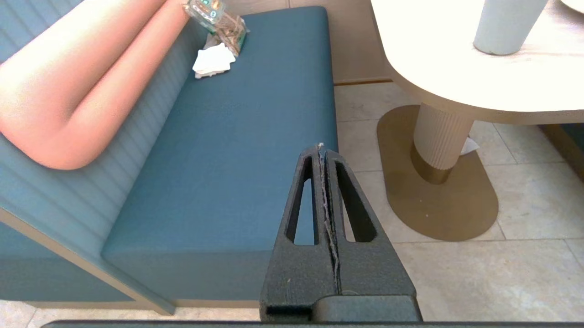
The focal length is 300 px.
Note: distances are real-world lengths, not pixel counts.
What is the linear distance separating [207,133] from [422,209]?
819 mm

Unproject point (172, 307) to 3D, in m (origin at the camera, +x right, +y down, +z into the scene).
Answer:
(-0.358, 0.413, 0.880)

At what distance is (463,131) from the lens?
0.991 m

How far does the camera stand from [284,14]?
4.185ft

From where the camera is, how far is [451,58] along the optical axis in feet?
1.348

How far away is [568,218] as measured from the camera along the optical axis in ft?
3.419

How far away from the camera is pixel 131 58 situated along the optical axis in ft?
2.294

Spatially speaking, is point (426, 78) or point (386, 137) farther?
point (386, 137)

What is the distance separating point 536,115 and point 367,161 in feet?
3.187

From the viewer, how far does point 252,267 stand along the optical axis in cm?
61.2

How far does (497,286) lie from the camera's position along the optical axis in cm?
90.9

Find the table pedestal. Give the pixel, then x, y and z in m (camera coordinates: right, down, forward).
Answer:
(440, 139), at (0.515, -0.105, 1.038)

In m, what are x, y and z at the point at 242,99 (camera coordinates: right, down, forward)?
(-0.150, -0.207, 0.885)

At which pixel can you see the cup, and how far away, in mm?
(505,24), 376 mm

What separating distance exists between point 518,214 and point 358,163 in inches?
23.89

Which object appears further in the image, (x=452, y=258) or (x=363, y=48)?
(x=363, y=48)

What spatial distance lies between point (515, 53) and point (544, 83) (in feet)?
0.253

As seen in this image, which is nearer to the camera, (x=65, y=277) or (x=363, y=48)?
(x=65, y=277)

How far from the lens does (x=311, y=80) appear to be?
35.66 inches
